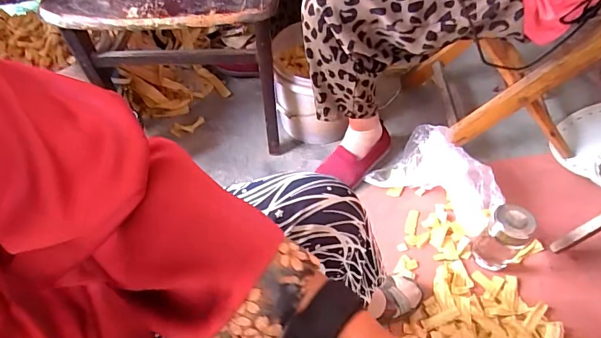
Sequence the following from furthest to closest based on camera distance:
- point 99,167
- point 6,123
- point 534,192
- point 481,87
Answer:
1. point 481,87
2. point 534,192
3. point 99,167
4. point 6,123

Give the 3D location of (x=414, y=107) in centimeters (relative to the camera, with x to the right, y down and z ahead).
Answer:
(30.7, -16.5, 110.6)

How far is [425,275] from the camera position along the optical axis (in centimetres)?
84.1

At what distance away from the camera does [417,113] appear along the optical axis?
107.4cm

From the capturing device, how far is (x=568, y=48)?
785 mm

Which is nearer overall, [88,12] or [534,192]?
[88,12]

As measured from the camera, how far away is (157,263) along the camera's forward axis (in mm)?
254

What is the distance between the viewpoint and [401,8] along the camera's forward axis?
0.649m

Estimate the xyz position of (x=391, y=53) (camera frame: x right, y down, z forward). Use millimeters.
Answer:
(164, -209, 744)

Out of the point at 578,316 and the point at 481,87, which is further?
the point at 481,87

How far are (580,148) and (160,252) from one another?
44.27 inches

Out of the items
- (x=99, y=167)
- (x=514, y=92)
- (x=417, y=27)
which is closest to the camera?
(x=99, y=167)

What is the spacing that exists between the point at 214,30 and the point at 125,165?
1017mm

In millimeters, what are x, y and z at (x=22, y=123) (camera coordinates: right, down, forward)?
(-139, -23, 206)

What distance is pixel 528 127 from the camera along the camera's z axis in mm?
1097

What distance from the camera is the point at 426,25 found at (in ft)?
2.181

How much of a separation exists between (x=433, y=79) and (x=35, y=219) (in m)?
1.180

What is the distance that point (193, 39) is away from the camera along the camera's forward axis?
1216mm

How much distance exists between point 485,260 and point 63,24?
2.973ft

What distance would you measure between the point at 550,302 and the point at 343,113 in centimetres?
55.7

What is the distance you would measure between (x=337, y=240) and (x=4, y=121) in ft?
0.930

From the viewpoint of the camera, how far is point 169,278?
25.0cm

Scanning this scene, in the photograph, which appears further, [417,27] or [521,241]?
[521,241]
